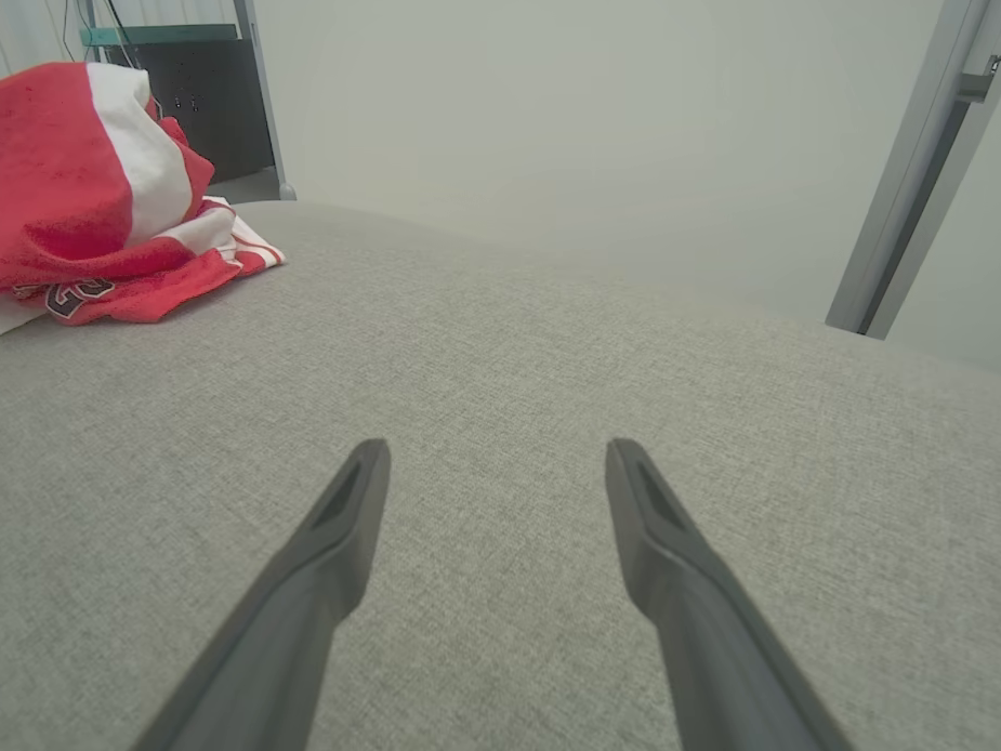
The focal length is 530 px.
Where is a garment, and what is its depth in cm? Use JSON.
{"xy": [12, 210], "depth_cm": 25.2}
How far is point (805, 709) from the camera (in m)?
0.056
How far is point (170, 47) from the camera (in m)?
1.663
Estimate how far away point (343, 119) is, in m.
0.864
